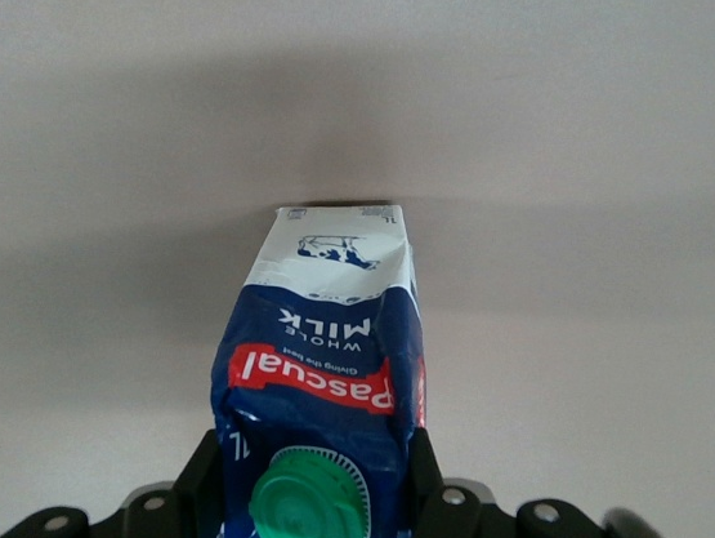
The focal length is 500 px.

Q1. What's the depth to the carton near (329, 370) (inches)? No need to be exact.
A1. Roughly 7 in.

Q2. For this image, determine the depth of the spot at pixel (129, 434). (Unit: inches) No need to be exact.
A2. About 16 in.

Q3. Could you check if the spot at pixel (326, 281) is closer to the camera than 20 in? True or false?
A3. True.

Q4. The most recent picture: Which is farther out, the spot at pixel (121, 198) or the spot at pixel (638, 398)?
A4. The spot at pixel (638, 398) is the more distant one.

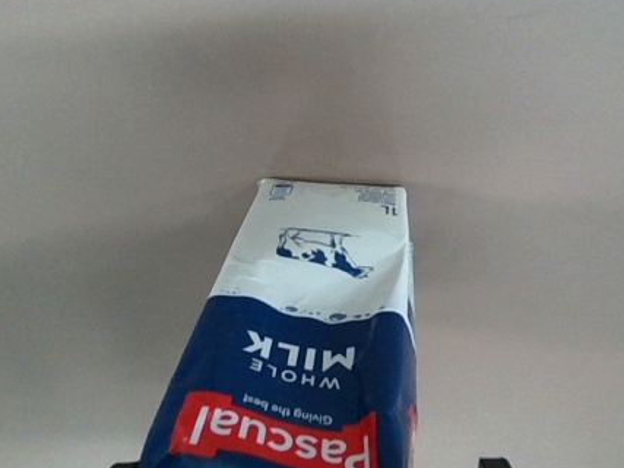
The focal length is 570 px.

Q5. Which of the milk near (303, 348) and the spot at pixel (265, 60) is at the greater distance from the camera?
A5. the spot at pixel (265, 60)

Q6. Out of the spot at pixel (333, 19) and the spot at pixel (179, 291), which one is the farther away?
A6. The spot at pixel (179, 291) is more distant.

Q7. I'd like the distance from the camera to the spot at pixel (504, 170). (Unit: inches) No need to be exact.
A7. It's about 11 in away.

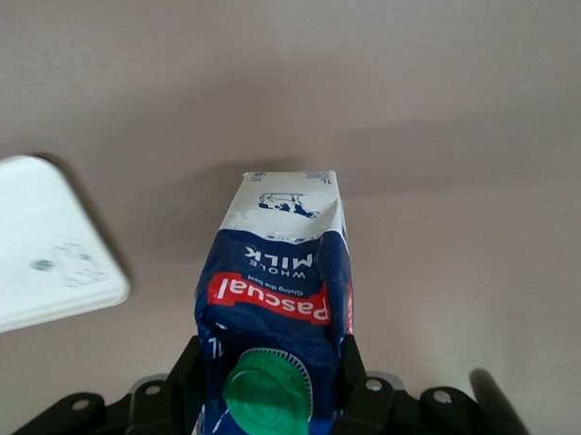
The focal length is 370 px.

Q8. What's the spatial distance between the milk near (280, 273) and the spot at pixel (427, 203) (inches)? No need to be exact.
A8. Straight line: 12 in.

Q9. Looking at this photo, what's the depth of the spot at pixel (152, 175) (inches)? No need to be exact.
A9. I'd estimate 17 in.

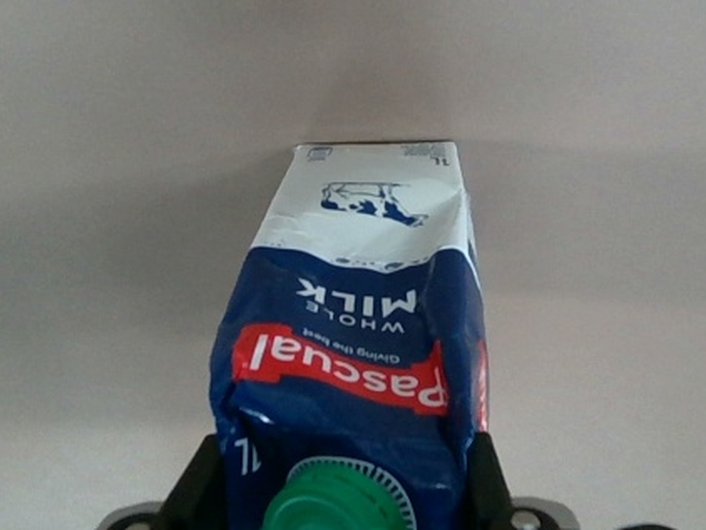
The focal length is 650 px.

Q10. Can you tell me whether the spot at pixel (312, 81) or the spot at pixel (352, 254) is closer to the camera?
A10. Should be the spot at pixel (352, 254).

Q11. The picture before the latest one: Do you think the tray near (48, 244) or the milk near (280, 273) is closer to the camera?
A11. The milk, I think.

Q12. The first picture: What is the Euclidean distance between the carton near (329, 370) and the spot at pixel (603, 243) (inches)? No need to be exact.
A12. I get 9 in.

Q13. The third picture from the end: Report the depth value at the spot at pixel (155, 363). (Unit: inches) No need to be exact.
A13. About 14 in.

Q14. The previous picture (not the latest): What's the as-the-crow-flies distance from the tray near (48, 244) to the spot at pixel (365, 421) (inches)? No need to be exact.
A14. Roughly 20 in.

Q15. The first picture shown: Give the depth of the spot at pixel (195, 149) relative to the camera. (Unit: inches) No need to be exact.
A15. The camera is 12 in from the spot at pixel (195, 149).

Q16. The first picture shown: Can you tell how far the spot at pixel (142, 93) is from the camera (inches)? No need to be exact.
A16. I'd estimate 11 in.

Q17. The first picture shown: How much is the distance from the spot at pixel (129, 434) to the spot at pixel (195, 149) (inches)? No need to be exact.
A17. Close to 10 in.

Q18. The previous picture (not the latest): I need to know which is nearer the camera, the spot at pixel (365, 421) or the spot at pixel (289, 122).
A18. The spot at pixel (365, 421), I think.

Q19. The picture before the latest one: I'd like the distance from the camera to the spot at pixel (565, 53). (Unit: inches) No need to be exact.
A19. 14 in.

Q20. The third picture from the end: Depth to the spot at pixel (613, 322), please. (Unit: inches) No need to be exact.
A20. It's about 12 in away.

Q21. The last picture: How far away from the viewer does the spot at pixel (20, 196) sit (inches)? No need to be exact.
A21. 13 in or so.

